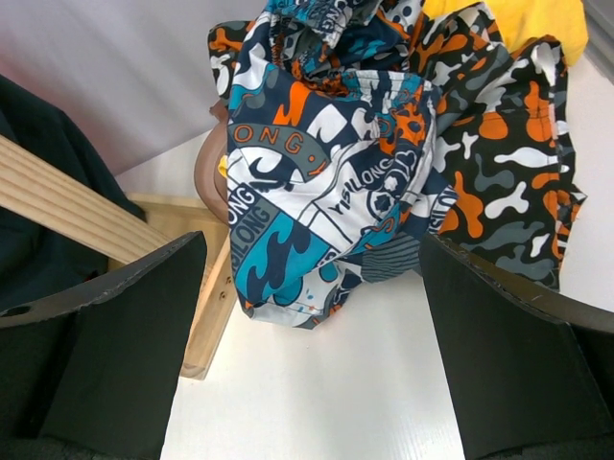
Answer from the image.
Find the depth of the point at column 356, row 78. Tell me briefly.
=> In this image, the depth of the point at column 356, row 78 is roughly 0.388 meters.
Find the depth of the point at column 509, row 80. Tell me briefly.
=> In this image, the depth of the point at column 509, row 80 is roughly 0.323 meters.
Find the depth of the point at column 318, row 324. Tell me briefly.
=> In this image, the depth of the point at column 318, row 324 is roughly 0.429 meters.
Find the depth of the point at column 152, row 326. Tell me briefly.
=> In this image, the depth of the point at column 152, row 326 is roughly 0.104 meters.
